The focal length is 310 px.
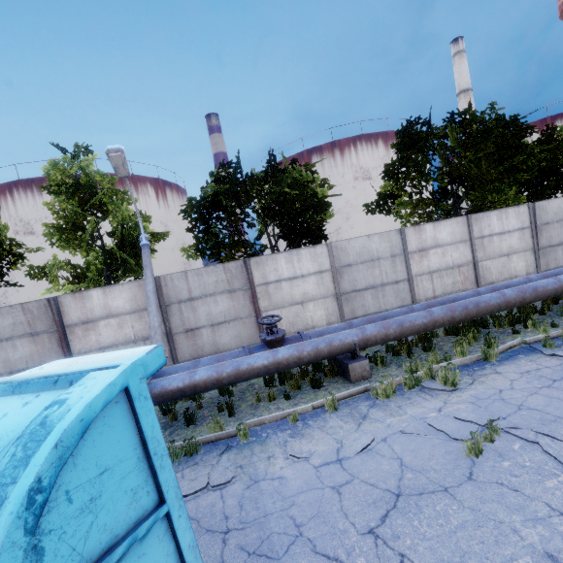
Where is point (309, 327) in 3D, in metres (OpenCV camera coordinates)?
(0.96, 1.62, 10.74)

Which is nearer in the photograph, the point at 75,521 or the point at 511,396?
the point at 75,521

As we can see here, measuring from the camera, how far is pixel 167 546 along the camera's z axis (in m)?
2.19

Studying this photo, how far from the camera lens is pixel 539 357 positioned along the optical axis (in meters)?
7.30

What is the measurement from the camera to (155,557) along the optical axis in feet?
6.77

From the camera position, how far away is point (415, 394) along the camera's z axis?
6670 millimetres

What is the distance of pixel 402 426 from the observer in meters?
5.59

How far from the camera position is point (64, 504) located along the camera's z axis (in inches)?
61.0

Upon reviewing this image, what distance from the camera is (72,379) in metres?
2.31

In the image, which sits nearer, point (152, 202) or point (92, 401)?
point (92, 401)

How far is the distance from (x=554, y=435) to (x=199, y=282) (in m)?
8.82

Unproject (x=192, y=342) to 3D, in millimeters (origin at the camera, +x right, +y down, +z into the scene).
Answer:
(-2861, 1970, 9878)

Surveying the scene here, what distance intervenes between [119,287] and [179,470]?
19.4ft

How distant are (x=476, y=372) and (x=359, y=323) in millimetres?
2993

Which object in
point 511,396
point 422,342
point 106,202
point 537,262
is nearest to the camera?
point 511,396

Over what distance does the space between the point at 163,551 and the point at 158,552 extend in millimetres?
59

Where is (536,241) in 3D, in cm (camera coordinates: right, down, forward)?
(1029, -160, 1285)

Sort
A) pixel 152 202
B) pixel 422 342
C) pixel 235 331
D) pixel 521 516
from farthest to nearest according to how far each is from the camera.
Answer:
pixel 152 202 → pixel 235 331 → pixel 422 342 → pixel 521 516

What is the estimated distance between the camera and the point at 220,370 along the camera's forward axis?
7148 millimetres

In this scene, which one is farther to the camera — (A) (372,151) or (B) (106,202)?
(A) (372,151)

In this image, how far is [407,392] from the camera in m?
6.83

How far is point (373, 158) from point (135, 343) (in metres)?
81.0

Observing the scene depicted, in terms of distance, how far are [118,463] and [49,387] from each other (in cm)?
92
